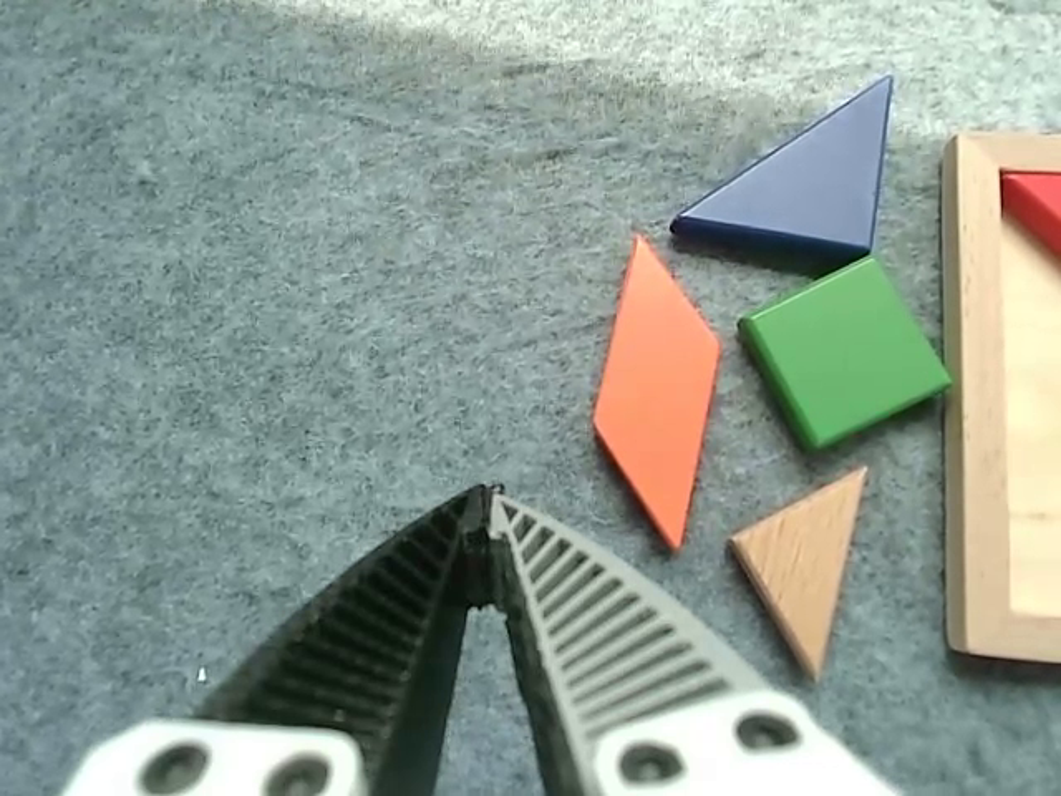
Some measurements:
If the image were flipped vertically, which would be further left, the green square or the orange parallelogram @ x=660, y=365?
the orange parallelogram

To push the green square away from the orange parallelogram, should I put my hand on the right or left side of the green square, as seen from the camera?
left

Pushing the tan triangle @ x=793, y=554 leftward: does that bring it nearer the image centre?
yes

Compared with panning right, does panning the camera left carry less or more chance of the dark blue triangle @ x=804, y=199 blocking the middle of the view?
less

